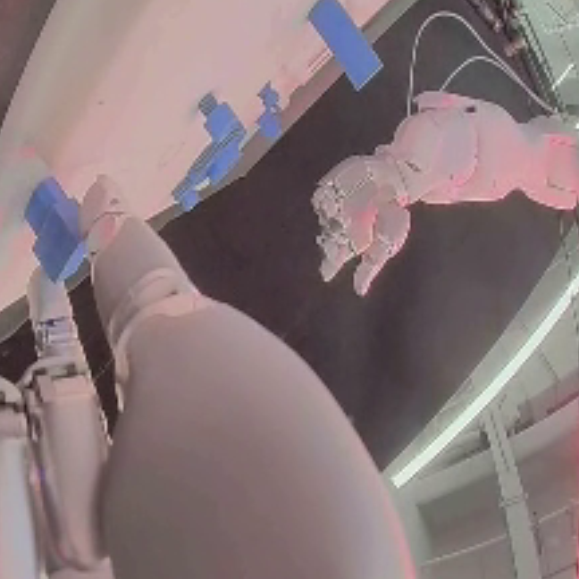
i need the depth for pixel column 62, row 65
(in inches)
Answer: Looks like 2.7 inches.
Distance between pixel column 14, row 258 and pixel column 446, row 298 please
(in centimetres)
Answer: 143.9 centimetres or so.
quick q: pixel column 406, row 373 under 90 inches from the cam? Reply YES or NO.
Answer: YES
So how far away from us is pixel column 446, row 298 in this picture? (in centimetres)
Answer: I'd estimate 137.4 centimetres.
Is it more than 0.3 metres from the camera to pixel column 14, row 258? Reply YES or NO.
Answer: NO
